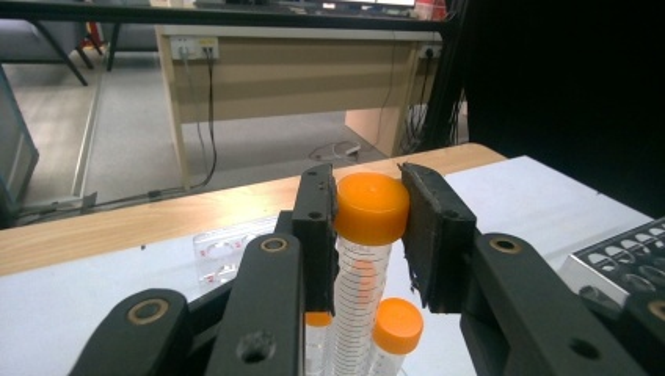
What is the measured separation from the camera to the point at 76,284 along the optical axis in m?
0.281

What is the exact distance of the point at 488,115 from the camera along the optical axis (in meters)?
1.361

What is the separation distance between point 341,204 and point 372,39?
5.327 feet

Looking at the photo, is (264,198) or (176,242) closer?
(176,242)

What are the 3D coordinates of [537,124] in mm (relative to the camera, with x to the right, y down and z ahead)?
(706, -214, 1155)

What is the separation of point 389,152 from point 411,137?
152 millimetres

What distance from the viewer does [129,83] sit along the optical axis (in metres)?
2.850

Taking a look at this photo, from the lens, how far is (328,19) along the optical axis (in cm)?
122.1

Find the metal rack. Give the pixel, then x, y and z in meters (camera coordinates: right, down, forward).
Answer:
(620, 260), at (0.221, 0.057, 0.258)

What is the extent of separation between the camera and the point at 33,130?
1961 millimetres

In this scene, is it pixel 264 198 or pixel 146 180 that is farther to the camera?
pixel 146 180

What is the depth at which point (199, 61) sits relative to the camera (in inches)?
51.53

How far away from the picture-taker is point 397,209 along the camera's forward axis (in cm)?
9.6

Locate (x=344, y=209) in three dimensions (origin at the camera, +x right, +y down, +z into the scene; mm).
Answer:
(4, 6, 97)

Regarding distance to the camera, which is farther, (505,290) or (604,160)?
(604,160)

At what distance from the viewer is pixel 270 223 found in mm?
369

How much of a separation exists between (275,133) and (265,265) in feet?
7.218

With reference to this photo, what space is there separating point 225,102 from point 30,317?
4.218 feet
